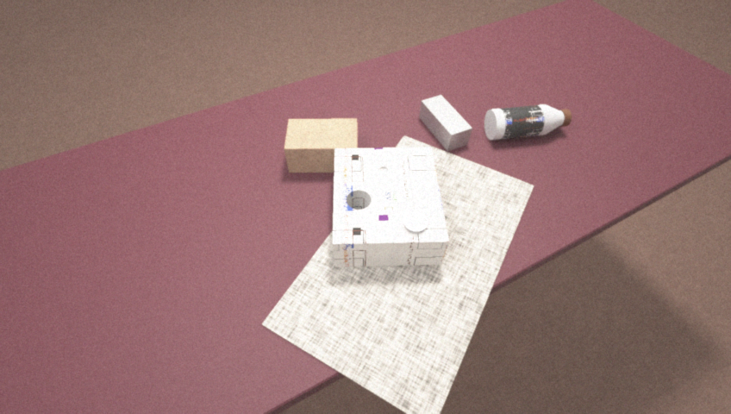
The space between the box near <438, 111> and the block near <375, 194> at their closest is 6.8 centimeters.
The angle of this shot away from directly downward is 38 deg.
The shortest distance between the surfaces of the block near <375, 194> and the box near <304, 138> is 0.6 centimeters.
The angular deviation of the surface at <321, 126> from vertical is 90 deg.
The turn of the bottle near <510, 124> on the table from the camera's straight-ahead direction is 81 deg.
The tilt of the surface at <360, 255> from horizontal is 90 deg.
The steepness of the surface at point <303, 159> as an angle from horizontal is 90 deg.
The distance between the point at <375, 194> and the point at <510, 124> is 28.9 centimeters.
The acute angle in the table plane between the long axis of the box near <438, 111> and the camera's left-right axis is 65 deg.
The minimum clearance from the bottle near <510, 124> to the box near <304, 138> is 23.3 centimeters.
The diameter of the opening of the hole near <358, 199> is 3.5 centimeters.
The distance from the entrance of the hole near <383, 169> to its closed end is 0.5 centimeters.
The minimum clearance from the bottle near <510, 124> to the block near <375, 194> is 13.9 centimeters.
